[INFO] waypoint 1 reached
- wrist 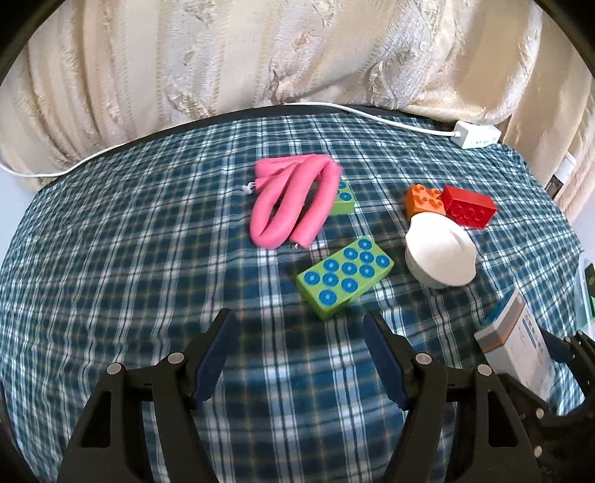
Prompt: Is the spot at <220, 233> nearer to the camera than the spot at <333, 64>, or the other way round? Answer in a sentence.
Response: Between the spot at <333, 64> and the spot at <220, 233>, the lens is nearest to the spot at <220, 233>.

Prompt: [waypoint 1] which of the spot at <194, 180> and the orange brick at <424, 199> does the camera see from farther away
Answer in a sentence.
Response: Of the spot at <194, 180> and the orange brick at <424, 199>, the more remote from the camera is the spot at <194, 180>.

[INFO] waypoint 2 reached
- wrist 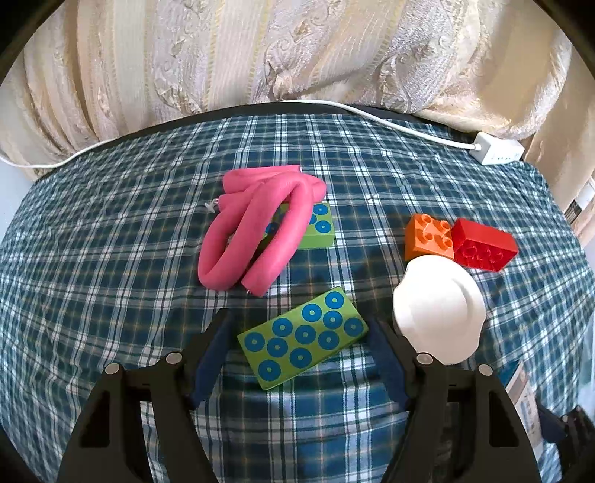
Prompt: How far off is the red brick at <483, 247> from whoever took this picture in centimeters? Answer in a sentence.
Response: The red brick at <483, 247> lies at roughly 12.6 cm from the camera.

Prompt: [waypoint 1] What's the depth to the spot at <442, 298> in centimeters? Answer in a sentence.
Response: From the lens, the spot at <442, 298> is about 14.1 cm away.

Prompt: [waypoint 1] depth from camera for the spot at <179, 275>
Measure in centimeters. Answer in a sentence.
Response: From the lens, the spot at <179, 275> is about 15.3 cm away.

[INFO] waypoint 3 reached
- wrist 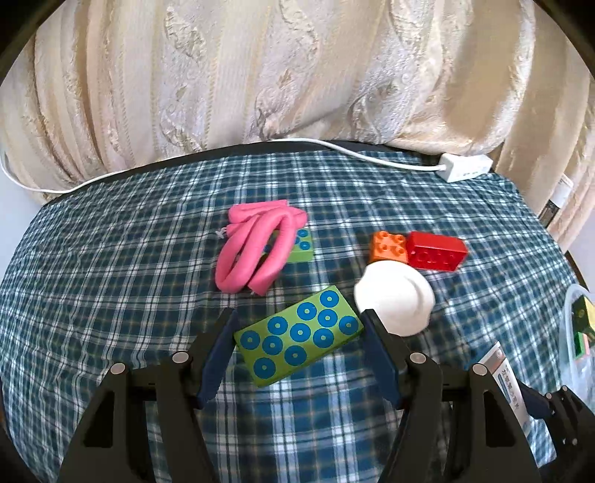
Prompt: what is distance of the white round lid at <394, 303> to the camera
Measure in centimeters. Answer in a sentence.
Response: Looking through the camera, the white round lid at <394, 303> is about 15.6 cm away.

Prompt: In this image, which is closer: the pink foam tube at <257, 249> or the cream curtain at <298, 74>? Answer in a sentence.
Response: Checking the pink foam tube at <257, 249> against the cream curtain at <298, 74>, the one with less depth is the pink foam tube.

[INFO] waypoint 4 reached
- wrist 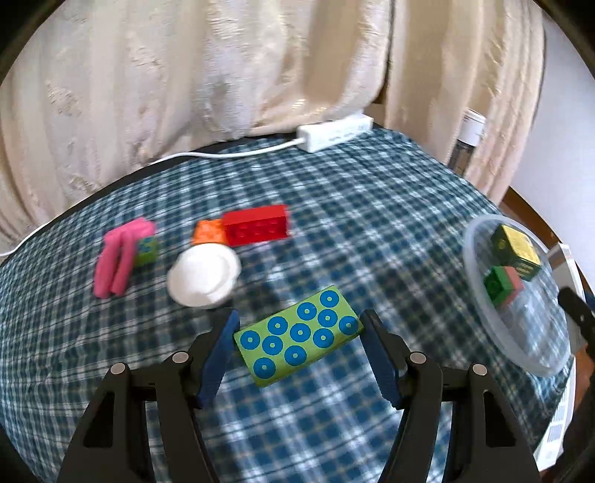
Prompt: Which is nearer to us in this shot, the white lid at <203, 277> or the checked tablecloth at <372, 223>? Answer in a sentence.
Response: Between the white lid at <203, 277> and the checked tablecloth at <372, 223>, the one more in the foreground is the white lid.

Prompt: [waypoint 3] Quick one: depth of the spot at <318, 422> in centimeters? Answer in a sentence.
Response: The spot at <318, 422> lies at roughly 11.8 cm from the camera.

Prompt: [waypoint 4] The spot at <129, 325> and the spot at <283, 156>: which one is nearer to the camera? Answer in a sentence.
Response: Comparing the spot at <129, 325> and the spot at <283, 156>, the smaller distance from the camera belongs to the spot at <129, 325>.

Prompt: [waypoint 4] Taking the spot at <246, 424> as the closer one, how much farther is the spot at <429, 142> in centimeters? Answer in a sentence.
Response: The depth of the spot at <429, 142> exceeds that of the spot at <246, 424> by 35.1 cm.

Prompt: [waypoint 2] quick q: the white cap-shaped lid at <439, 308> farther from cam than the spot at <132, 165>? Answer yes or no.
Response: no

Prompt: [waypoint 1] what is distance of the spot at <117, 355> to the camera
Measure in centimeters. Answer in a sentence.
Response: The spot at <117, 355> lies at roughly 11.3 cm from the camera.

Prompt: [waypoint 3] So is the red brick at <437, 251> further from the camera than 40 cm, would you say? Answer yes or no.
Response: no

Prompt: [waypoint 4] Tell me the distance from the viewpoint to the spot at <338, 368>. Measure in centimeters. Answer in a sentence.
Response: The range from the camera to the spot at <338, 368> is 15.4 cm.

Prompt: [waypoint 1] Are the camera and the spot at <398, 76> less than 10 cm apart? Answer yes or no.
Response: no

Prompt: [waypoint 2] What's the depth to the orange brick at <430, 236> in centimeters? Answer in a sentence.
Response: The z-distance from the camera to the orange brick at <430, 236> is 13.3 cm.

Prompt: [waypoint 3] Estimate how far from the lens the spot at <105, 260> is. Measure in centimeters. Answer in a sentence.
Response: Relative to the camera, the spot at <105, 260> sits at a depth of 20.0 cm.

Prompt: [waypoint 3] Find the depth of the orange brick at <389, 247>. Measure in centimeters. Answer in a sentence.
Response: The image puts the orange brick at <389, 247> at a depth of 19.1 cm.

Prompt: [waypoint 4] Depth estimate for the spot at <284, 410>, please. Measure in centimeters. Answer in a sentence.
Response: From where the picture was taken, the spot at <284, 410> is about 13.3 cm away.

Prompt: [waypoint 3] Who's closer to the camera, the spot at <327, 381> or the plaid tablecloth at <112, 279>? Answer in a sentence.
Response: Between the spot at <327, 381> and the plaid tablecloth at <112, 279>, the lens is nearest to the spot at <327, 381>.

